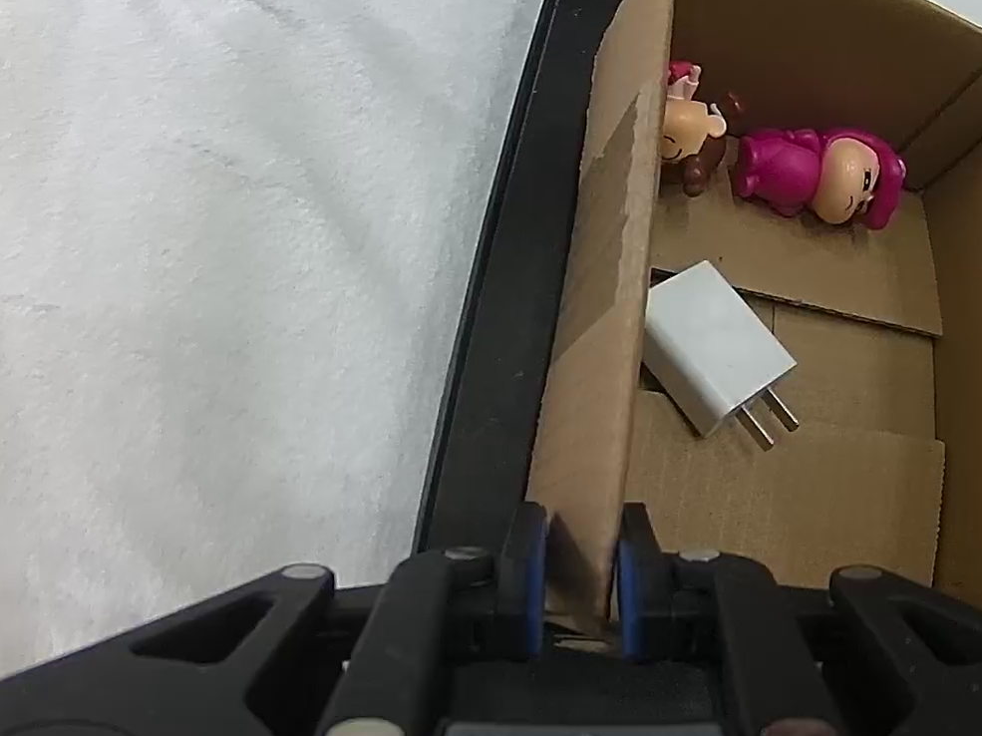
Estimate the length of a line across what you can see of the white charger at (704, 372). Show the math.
True size: about 3.6 cm
Opposite edges: (671, 401), (763, 323)
Apparent size = sqrt((763 - 671)^2 + (401 - 323)^2) = 121 px
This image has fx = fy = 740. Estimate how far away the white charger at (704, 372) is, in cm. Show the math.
Depth = focal length * true size / apparent size = 740 * 3.6 / 121 = 22.0 cm
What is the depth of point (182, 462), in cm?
19.4
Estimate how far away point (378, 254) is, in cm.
22.9
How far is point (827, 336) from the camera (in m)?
0.25
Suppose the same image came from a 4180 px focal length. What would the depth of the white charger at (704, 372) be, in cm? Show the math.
Depth = focal length * true size / apparent size = 4180 * 3.6 / 121 = 124.4 cm
